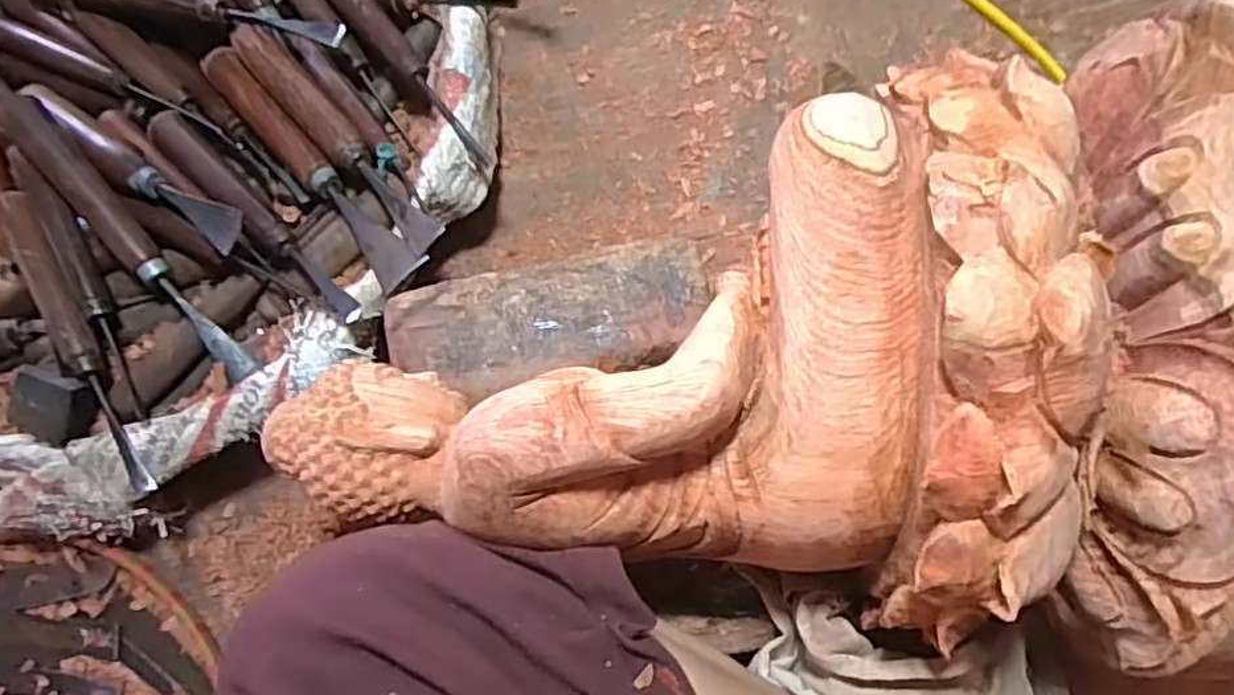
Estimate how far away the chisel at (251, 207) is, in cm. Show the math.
Endpoints: (154, 117), (352, 320)
Actual size: about 16.2 cm
Apparent size = sqrt((352 - 154)^2 + (320 - 117)^2) = 284 px
Focal length: about 780 px
Depth = focal length * actual size / apparent size = 780 * 16.2 / 284 = 44.5 cm
